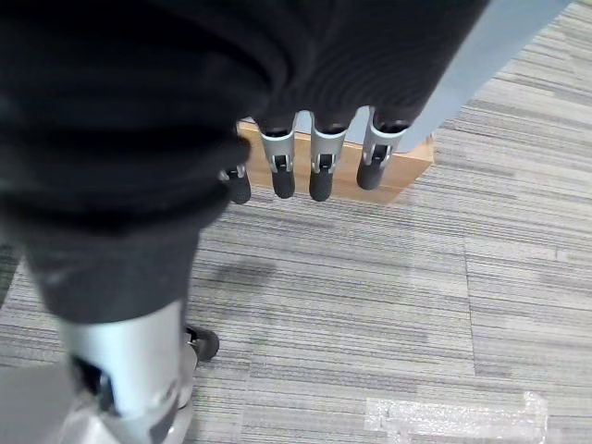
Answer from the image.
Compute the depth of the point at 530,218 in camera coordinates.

Looks like 72.1 cm.

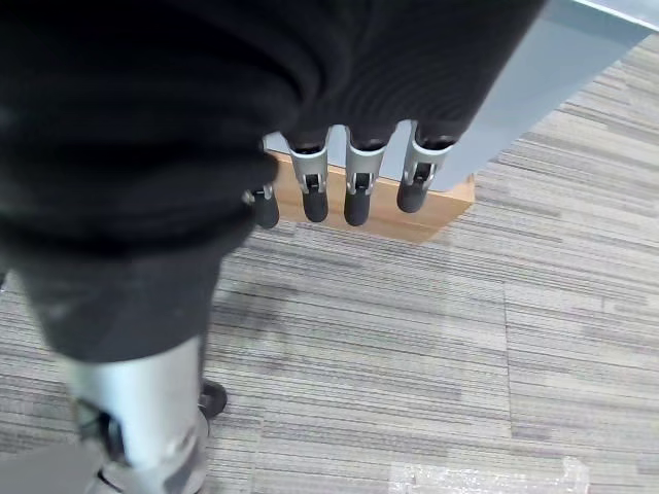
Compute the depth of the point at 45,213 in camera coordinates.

Looks like 8.0 cm.

